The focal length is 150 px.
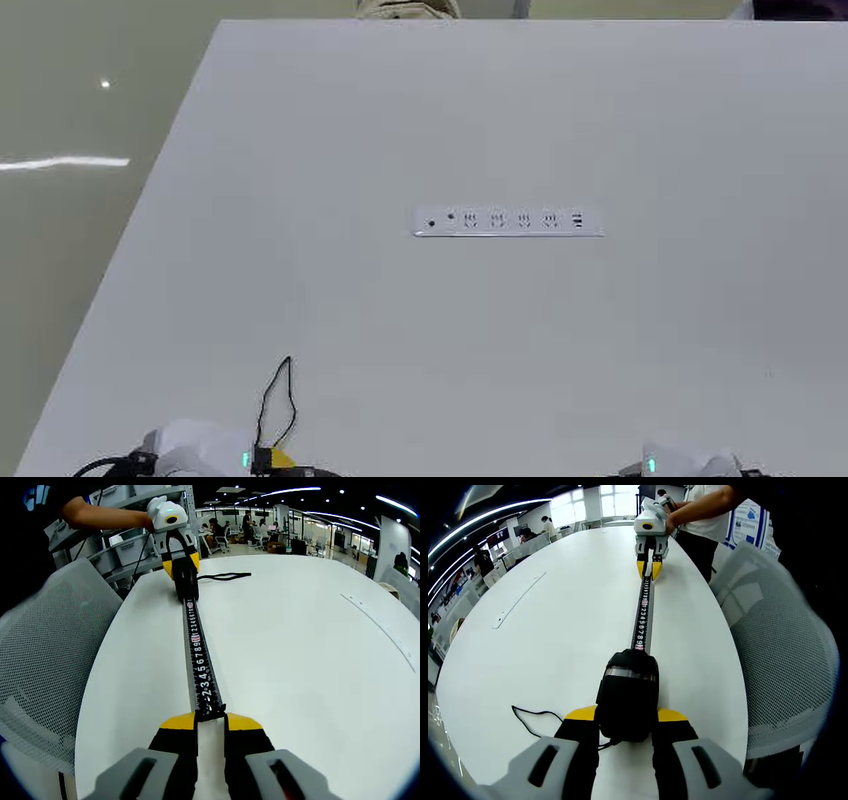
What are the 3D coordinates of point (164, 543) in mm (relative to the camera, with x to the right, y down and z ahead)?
(-104, -225, 288)

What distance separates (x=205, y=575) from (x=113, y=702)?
359mm

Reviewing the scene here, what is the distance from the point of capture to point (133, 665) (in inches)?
7.54

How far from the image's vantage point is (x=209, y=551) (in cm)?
360.2

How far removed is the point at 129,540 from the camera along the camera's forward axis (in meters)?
0.950

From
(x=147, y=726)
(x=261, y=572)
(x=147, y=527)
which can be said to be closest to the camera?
(x=147, y=726)

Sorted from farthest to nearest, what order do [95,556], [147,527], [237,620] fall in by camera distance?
[95,556], [147,527], [237,620]

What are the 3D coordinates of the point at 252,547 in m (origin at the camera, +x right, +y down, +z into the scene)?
(1.432, -3.217, 4.334)

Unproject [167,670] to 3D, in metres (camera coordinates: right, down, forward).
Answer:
(-0.052, 0.035, 0.180)

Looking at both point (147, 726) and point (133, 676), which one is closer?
point (147, 726)

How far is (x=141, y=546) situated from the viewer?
1.016 metres

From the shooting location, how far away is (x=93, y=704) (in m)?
0.146

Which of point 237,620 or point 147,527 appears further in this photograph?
point 147,527

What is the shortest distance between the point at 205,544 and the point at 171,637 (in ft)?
13.485

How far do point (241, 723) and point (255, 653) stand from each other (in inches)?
4.43

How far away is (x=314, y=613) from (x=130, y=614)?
1.218 feet

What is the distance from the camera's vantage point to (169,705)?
146 mm

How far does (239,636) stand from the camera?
0.211 meters

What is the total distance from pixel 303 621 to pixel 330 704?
14.7 cm

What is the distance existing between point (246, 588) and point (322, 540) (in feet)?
19.810

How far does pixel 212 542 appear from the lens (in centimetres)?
367.5

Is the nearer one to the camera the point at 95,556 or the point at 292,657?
the point at 292,657

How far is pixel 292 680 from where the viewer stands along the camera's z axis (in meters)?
0.149
